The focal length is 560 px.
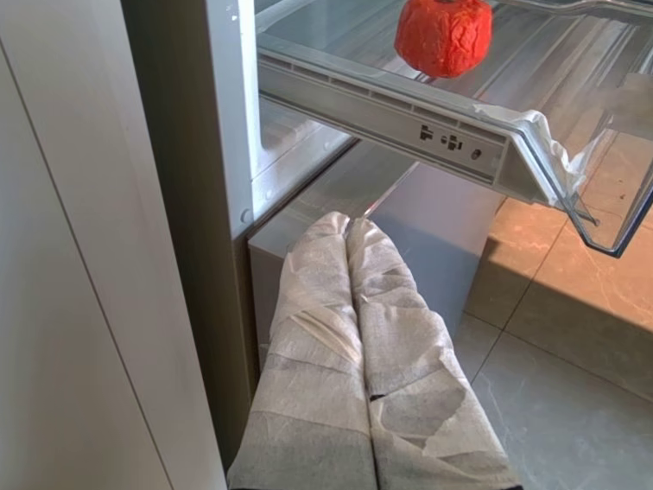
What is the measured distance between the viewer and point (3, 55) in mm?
235

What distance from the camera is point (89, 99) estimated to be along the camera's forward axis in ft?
0.930

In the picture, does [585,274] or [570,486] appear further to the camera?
[585,274]

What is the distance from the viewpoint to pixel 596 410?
124.1cm

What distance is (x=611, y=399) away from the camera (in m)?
1.261

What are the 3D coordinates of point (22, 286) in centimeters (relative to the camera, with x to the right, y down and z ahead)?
(-16.4, 2.2, 29.3)

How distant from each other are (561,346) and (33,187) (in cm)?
131.4

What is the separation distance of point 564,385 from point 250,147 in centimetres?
112.7

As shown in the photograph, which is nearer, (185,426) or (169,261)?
(169,261)

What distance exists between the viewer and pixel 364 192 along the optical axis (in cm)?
47.9

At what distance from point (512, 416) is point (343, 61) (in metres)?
1.035

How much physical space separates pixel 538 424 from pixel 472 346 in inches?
8.70

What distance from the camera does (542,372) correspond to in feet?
4.270

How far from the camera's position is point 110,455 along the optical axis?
435 mm

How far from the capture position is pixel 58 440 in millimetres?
370

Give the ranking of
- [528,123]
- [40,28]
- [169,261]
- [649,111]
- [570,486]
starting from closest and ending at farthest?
[40,28] < [649,111] < [528,123] < [169,261] < [570,486]

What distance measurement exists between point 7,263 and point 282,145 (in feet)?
0.727

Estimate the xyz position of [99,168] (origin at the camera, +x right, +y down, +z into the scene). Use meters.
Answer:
(-0.126, -0.042, 0.307)

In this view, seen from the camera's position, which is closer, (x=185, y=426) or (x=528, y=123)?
(x=528, y=123)

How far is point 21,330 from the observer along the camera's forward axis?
0.304m

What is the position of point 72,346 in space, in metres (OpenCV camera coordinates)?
(-0.161, 0.064, 0.345)

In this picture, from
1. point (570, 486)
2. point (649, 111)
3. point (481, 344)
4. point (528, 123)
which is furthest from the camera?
point (481, 344)

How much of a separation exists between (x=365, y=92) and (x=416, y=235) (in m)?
0.267
